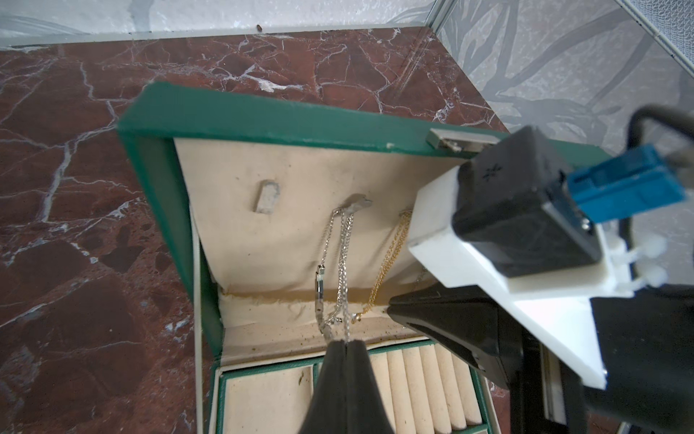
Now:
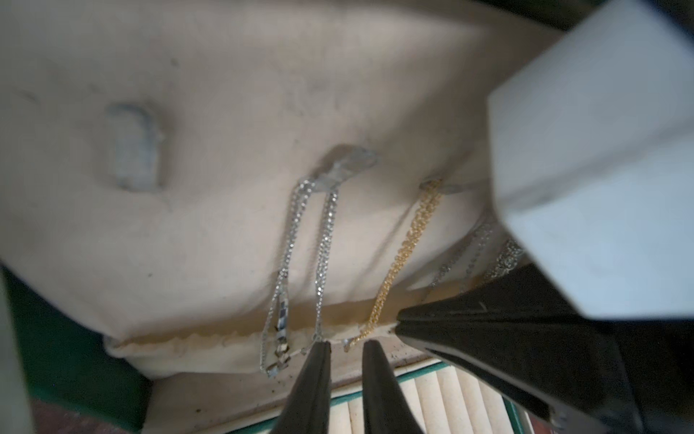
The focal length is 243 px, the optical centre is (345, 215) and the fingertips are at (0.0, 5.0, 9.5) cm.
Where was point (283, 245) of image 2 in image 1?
[321, 244]
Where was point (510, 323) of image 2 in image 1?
[451, 303]
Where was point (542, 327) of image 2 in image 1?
[466, 305]
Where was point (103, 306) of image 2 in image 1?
[224, 270]
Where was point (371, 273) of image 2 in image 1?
[371, 269]
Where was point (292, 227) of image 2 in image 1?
[327, 234]
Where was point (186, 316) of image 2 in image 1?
[258, 283]
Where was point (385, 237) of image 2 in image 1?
[380, 244]
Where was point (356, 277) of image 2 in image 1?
[361, 270]
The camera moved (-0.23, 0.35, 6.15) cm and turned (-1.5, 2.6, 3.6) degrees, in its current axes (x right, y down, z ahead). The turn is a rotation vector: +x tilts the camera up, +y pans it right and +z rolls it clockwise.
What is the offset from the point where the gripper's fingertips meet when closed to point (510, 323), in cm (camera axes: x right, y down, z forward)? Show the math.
Match in image 1: (451, 303)
Lens distortion: small
Without the rotation = (451, 303) rotated by (1.5, -2.6, -3.6) degrees = (442, 288)
Disparity in x = 442 − 510 = -68 px
Pixels from centre = 442 − 345 = 97 px
Depth = (focal length × move right − pixels from centre × move ahead) / disparity = (243 × (-0.23) − 97 × 6.15) / (-68) = (-55.89 − 596.55) / (-68) = -652.44 / (-68) = 9.6 cm
Right of the camera ≈ 6.5 cm
Down from the camera ≈ 4.0 cm
From the fingertips = (right, down, depth) − fingertips = (6.5, 4.0, 9.6) − (0.0, 5.0, 9.5) = (6.5, -1.0, 0.1) cm
Between the fingers? no
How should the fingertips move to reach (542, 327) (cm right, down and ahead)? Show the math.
Match in image 1: (466, 305)
Lens distortion: small
Without the rotation = (466, 305) rotated by (1.5, -2.6, -3.6) degrees = (457, 289)
Disparity in x = 457 − 542 = -85 px
Pixels from centre = 457 − 345 = 112 px
Depth = (focal length × move right − pixels from centre × move ahead) / disparity = (243 × (-0.23) − 112 × 6.15) / (-85) = (-55.89 − 688.8) / (-85) = -744.69 / (-85) = 8.8 cm
Right of the camera ≈ 7.1 cm
Down from the camera ≈ 3.8 cm
From the fingertips = (right, down, depth) − fingertips = (7.1, 3.8, 8.8) − (0.0, 5.0, 9.5) = (7.1, -1.2, -0.7) cm
Between the fingers? no
